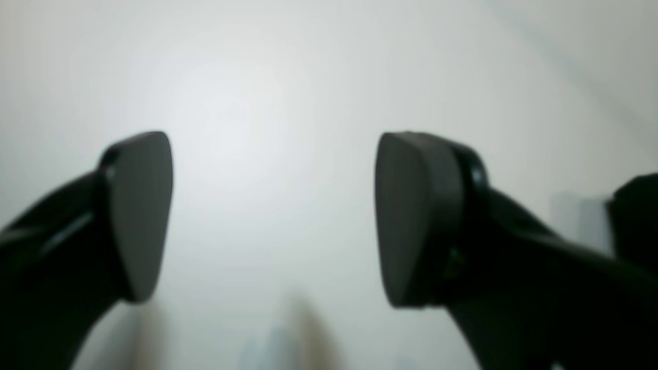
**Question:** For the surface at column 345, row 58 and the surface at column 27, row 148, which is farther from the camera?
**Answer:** surface at column 345, row 58

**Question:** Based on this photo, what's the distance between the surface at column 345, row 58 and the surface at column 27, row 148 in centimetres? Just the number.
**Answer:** 17

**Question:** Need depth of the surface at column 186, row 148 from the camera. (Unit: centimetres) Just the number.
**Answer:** 19

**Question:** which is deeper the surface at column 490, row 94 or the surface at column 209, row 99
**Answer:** surface at column 490, row 94

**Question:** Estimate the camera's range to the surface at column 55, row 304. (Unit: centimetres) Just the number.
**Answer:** 6

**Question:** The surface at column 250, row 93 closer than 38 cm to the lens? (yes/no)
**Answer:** Yes.

